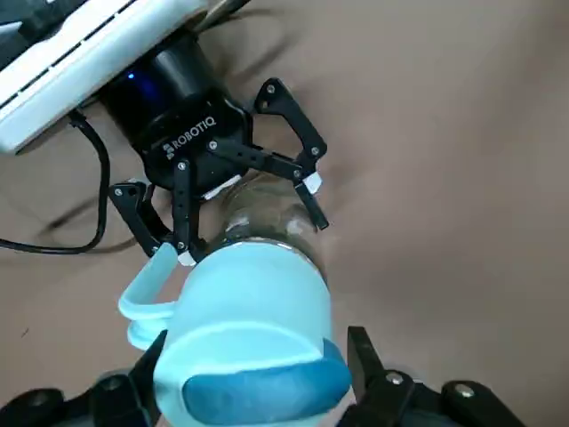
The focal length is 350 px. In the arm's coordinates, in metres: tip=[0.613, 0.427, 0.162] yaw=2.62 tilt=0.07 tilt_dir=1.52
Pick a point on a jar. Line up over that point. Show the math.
Jar: pixel (272, 218)
Where the gripper would land: (266, 335)
Gap right in the image ≈ 0.002 m
Gap up in the image ≈ 0.044 m
Image right, in the arm's axes = (cos(yaw), sin(yaw)) = (cos(2.62), sin(2.62)) = (-0.867, 0.498)
Image up, in the arm's axes = (-sin(yaw), cos(yaw)) = (-0.498, -0.867)
Move = gap right × image right + gap up × image up = 0.002 × (-0.867, 0.498) + 0.044 × (-0.498, -0.867) = (-0.024, -0.037) m
Goal = tip + move = (0.613, 0.427) + (-0.024, -0.037) = (0.589, 0.390) m
Length of the move = √((-0.024)² + (-0.037)²) = 0.044 m
Already lined up (within 0.02 m)? 0.044 ≥ 0.02, so no
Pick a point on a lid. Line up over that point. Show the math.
Lid: pixel (244, 343)
Where the gripper would land: (266, 335)
Gap right in the image ≈ -0.005 m
Gap up in the image ≈ 0.023 m (measured parallel to the ground, though from here the point appears below the landing spot)
Image right, in the arm's axes = (cos(yaw), sin(yaw)) = (cos(2.62), sin(2.62)) = (-0.867, 0.498)
Image up, in the arm's axes = (-sin(yaw), cos(yaw)) = (-0.498, -0.867)
Move = gap right × image right + gap up × image up = -0.005 × (-0.867, 0.498) + 0.023 × (-0.498, -0.867) = (-0.007, -0.022) m
Goal = tip + move = (0.613, 0.427) + (-0.007, -0.022) = (0.606, 0.405) m
Length of the move = √((-0.007)² + (-0.022)²) = 0.023 m
Already lined up (within 0.02 m)? 0.023 ≥ 0.02, so no
